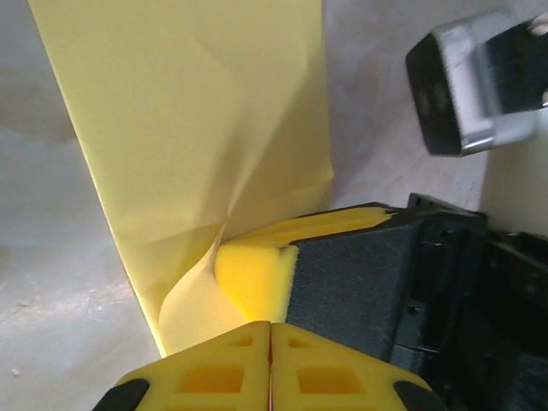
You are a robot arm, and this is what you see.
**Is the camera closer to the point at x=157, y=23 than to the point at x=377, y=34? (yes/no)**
Yes

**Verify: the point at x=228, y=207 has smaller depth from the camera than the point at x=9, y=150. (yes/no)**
No

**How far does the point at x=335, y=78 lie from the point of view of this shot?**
16.0 cm

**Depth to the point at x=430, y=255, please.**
11.3 cm

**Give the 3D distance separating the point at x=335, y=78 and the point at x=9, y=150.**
12.1 cm

